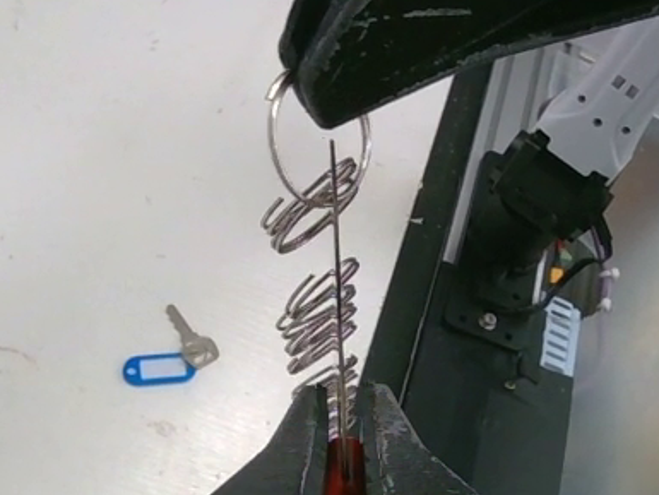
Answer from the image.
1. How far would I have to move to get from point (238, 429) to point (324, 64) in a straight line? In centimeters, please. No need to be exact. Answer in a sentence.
The distance is about 40 centimeters.
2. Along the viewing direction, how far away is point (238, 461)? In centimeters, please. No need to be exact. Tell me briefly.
Maybe 48 centimeters.
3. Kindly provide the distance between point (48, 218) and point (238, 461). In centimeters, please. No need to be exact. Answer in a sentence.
I'd say 23 centimeters.
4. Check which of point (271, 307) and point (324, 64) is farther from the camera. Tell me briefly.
Point (271, 307), I'd say.
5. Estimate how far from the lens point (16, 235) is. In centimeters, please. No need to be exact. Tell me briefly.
Around 54 centimeters.
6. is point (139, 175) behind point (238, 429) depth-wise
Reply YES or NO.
YES
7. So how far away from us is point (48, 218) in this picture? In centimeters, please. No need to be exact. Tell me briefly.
About 55 centimeters.
